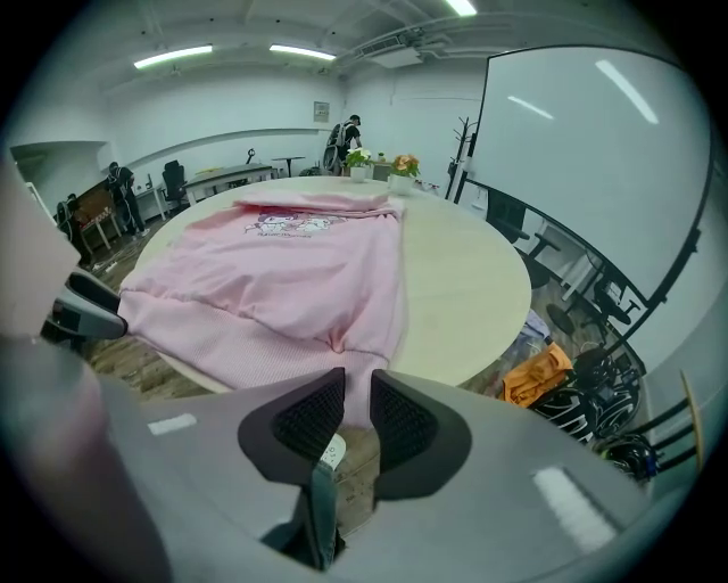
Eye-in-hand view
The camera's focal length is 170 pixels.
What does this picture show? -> It shows a fisheye view past a gripper's dark jaws to a pink garment with a cartoon print, spread on a pale round table in a large room.
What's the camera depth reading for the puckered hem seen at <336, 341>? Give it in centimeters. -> 12.9 cm
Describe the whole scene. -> A pink sweatshirt with a cartoon print lies on a pale round table, with two potted flowering plants near the far edge. A large whiteboard or screen stands on the right, with an orange item and a jumble of dark objects on the floor below it. Several people wearing dark clothes are in the background, near desks and white walls.
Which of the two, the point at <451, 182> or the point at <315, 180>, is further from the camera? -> The point at <451, 182>
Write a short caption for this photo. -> A pink sweatshirt lies on a round table in front of a robot gripper.
